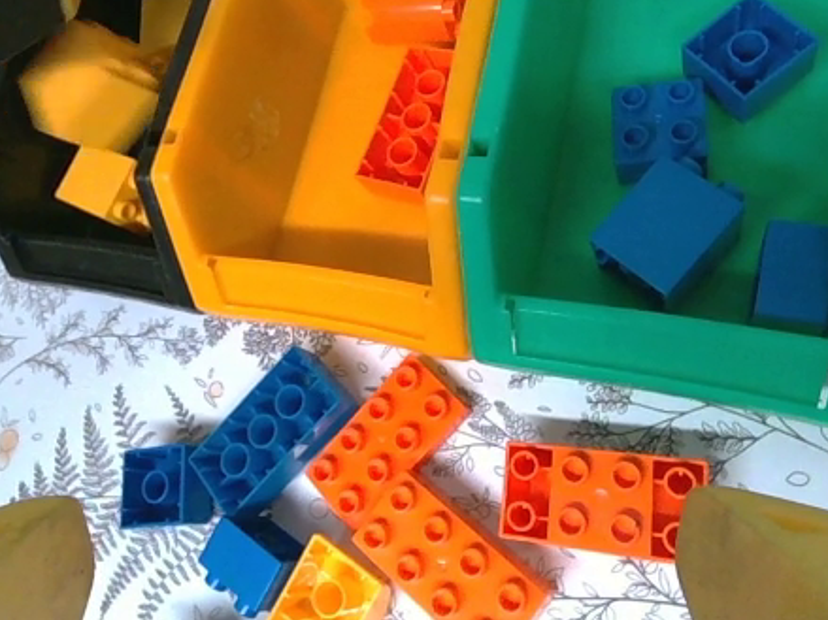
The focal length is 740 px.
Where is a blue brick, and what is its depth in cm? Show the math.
Position in the image: (753, 53)
Endpoints: (716, 21), (785, 91)
Size in the image = sqrt((785 - 716)^2 + (91 - 21)^2) = 98 px
Actual size: about 3.5 cm
Depth = focal length * actual size / size in the image = 740 * 3.5 / 98 = 26.4 cm
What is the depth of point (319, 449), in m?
0.29
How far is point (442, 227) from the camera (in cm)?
23.0
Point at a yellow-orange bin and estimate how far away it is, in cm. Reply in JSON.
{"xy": [283, 238], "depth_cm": 33.5}
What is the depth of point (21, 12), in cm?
22.2
